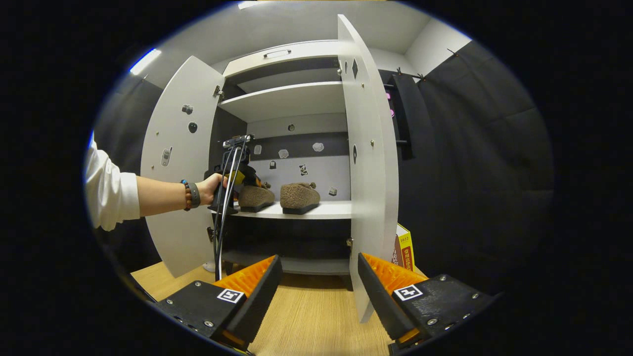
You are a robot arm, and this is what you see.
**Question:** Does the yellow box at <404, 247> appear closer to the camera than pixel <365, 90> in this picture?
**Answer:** No.

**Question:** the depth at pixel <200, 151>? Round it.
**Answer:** That's 40 centimetres.

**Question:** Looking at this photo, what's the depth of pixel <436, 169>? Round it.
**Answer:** It's 71 centimetres away.

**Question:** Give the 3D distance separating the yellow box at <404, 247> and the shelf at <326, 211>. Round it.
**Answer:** approx 28 centimetres

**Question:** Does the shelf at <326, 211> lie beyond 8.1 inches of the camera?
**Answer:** Yes.

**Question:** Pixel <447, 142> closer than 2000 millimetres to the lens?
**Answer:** Yes.

